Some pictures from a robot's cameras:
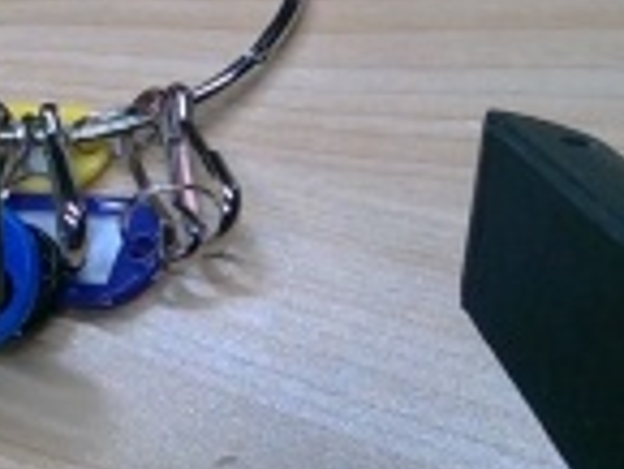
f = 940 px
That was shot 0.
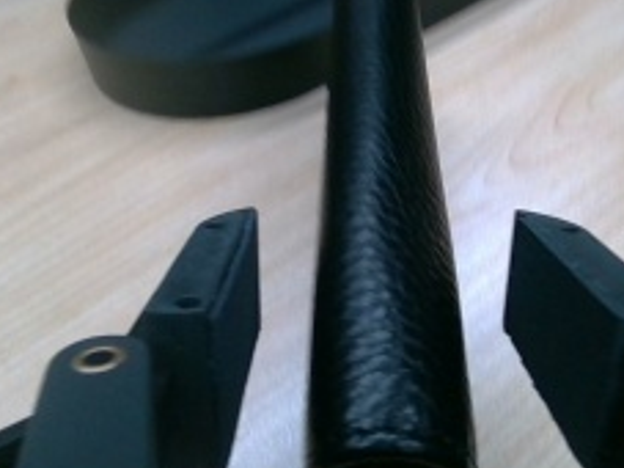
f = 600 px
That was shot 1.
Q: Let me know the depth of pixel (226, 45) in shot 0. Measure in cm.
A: 19 centimeters
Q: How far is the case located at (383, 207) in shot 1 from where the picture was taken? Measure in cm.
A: 9 centimeters
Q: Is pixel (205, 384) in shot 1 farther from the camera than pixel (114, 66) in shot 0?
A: no
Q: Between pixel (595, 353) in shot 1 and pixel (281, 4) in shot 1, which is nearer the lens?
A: pixel (595, 353) in shot 1
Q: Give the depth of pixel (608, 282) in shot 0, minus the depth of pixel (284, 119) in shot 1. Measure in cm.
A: -18 centimeters
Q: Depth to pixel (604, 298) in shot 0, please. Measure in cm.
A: 8 centimeters
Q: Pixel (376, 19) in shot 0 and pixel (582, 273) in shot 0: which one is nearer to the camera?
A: pixel (582, 273) in shot 0
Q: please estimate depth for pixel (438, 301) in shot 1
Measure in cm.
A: 8 centimeters
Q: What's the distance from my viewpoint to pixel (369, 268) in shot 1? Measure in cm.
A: 8 centimeters
